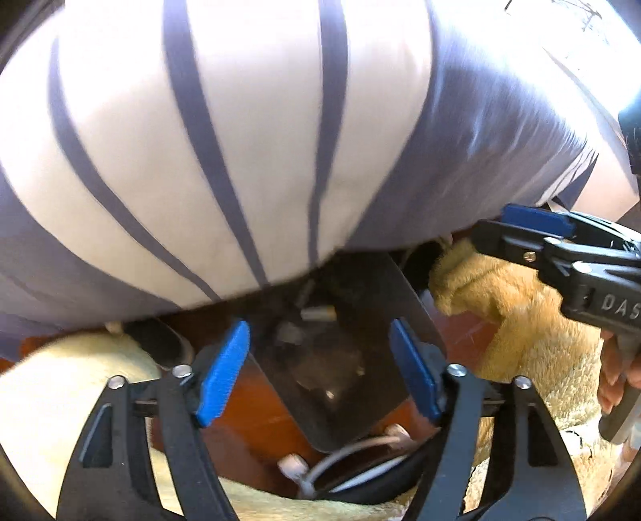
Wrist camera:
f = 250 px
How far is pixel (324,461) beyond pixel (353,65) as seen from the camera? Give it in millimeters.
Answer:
247
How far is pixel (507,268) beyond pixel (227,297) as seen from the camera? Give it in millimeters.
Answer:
36
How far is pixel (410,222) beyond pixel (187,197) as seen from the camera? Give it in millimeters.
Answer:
124
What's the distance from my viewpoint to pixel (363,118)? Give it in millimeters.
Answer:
96
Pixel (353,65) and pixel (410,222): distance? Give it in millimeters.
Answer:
174
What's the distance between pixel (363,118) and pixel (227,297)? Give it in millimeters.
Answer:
210
